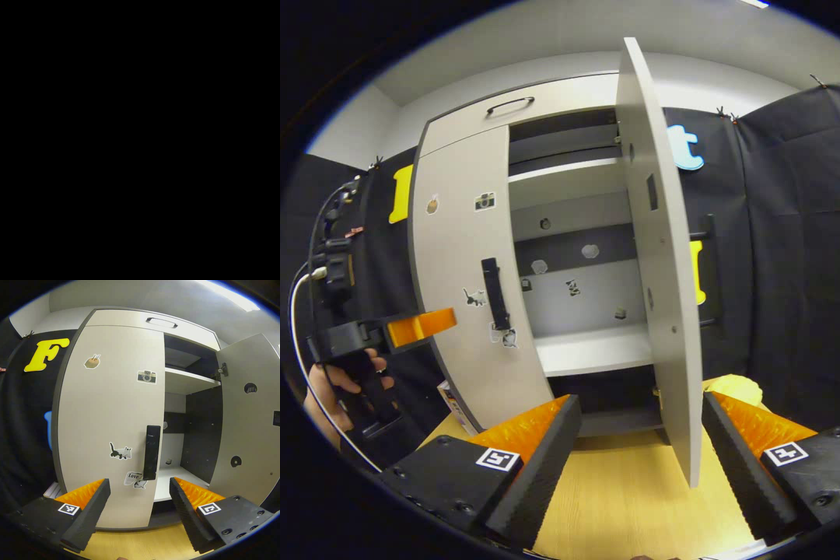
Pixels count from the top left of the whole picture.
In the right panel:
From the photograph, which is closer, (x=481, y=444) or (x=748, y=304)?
(x=481, y=444)

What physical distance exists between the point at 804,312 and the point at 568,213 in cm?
100.3

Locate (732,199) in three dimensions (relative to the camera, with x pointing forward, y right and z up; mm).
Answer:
(775, 668, 387)

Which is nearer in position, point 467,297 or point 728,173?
point 467,297

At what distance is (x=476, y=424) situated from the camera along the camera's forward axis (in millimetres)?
445

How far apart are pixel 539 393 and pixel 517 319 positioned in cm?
18.3

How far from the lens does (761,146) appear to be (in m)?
0.69

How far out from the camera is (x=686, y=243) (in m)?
0.17

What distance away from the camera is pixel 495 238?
17.47 inches

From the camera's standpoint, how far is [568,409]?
0.12 m

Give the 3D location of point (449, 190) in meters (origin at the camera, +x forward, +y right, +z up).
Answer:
(0.426, -0.230, 0.189)

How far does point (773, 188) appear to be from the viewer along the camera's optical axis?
68.6cm

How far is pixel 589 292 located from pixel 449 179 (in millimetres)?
510

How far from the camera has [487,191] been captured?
43.9 centimetres

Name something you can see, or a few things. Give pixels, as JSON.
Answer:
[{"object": "wooden tabletop", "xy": [620, 498]}]

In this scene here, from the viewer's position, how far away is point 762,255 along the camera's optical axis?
0.75 m

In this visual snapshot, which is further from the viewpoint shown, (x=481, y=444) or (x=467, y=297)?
(x=467, y=297)

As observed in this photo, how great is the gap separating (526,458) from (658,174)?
0.767ft
